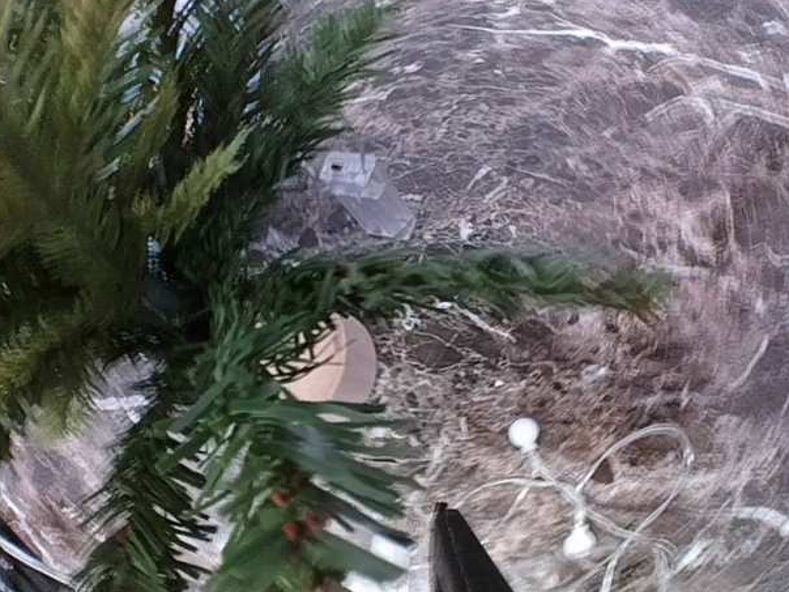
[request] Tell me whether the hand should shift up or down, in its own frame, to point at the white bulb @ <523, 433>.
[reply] Down
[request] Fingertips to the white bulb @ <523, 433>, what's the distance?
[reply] Around 16.4 centimeters
